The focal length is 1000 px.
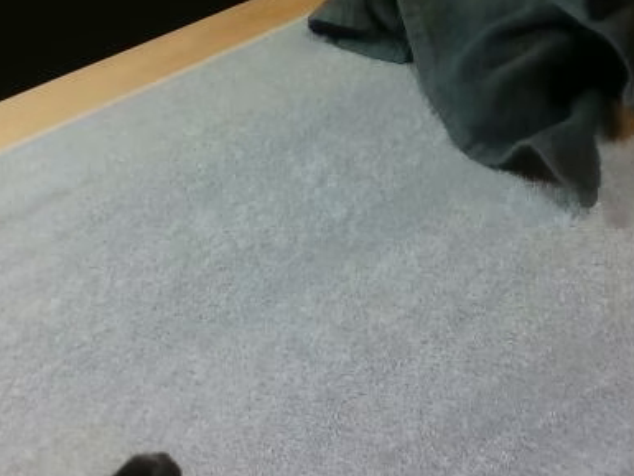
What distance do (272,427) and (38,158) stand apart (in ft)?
0.681

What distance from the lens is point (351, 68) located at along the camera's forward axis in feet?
1.851

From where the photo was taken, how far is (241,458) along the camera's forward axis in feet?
1.341

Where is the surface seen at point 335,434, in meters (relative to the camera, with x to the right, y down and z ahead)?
(0.008, 0.080, 0.413)

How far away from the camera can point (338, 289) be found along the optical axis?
46.3 cm

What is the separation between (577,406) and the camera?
413mm

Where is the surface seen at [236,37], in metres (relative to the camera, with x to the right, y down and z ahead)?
(-0.047, -0.118, 0.591)

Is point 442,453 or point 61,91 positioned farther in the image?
point 61,91

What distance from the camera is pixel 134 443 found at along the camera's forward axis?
16.40 inches

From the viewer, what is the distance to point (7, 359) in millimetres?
449

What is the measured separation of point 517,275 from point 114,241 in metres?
0.193

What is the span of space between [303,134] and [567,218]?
145 millimetres

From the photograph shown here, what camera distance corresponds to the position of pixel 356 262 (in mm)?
472

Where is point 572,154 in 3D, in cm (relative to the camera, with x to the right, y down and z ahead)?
(12.8, -4.2, 49.7)

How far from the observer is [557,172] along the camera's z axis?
490 mm

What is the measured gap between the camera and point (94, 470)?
41.0 centimetres

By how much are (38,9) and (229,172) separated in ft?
1.026

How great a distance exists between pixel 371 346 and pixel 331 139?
133mm

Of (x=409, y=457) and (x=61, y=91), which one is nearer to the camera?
(x=409, y=457)

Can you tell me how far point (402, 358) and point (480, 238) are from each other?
7.9 centimetres
